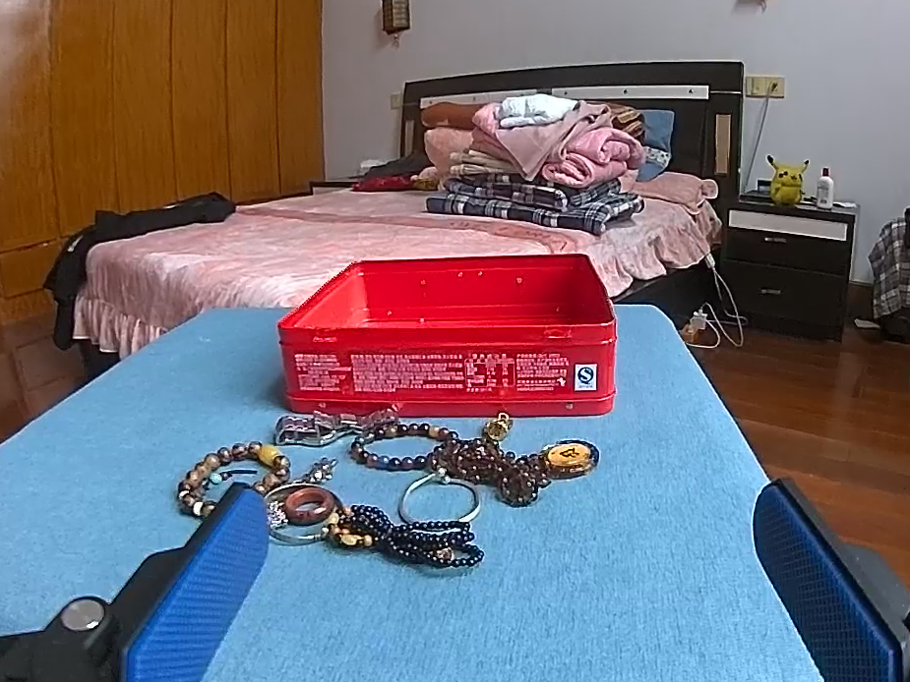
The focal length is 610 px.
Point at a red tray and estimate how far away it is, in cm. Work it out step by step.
Position in the image: (502, 332)
Edges: (281, 342), (614, 333)
Apparent size = sqrt((614 - 281)**2 + (342 - 333)**2) = 333 px
True size ~ 23.5 cm
Depth = focal length * true size / apparent size = 610 * 23.5 / 333 = 43.0 cm
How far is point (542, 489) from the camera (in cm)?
33.5
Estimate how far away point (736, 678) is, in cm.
19.1
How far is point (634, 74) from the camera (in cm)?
254.9
